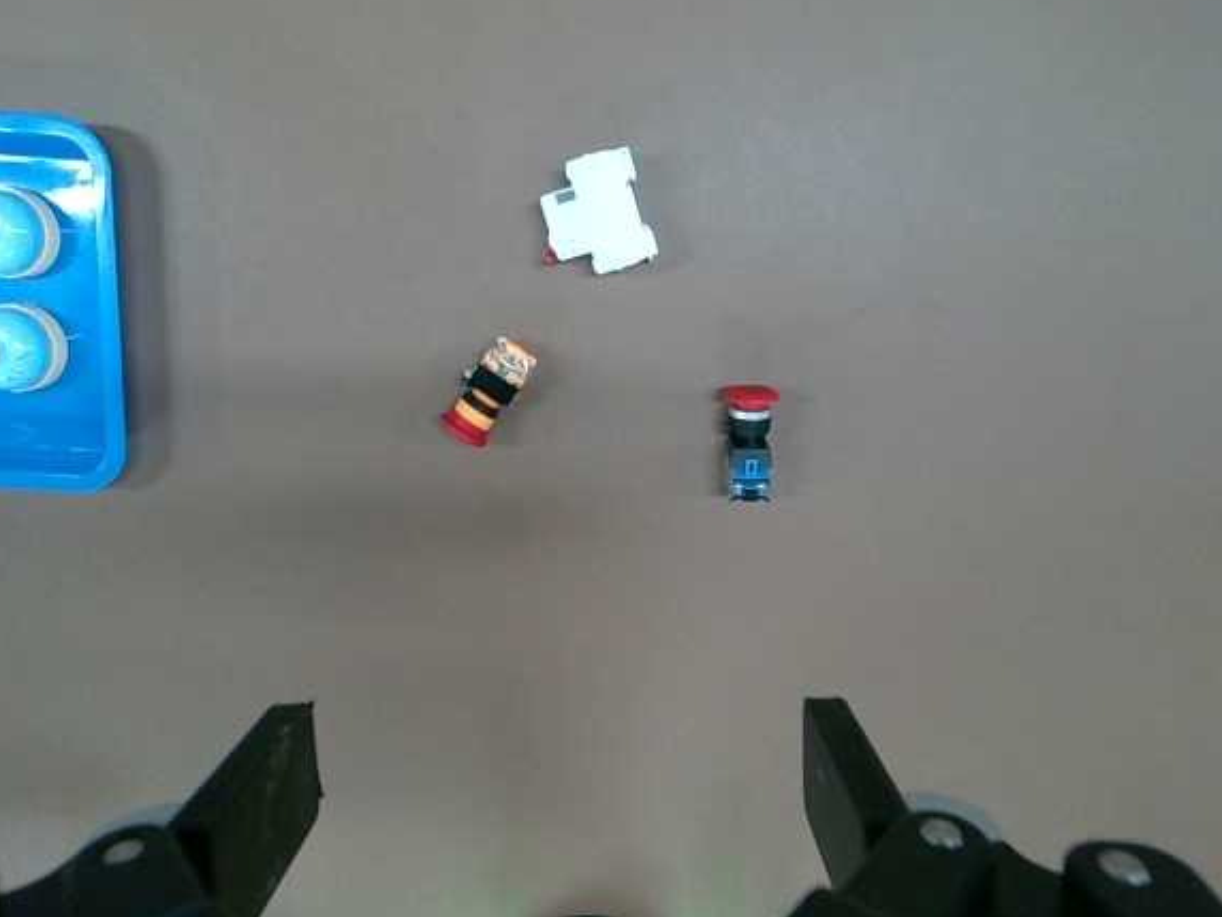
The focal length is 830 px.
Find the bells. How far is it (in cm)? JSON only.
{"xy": [1, 231], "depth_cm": 56.0}
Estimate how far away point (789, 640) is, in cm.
63.9
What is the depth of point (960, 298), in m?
0.59
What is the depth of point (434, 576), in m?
0.64
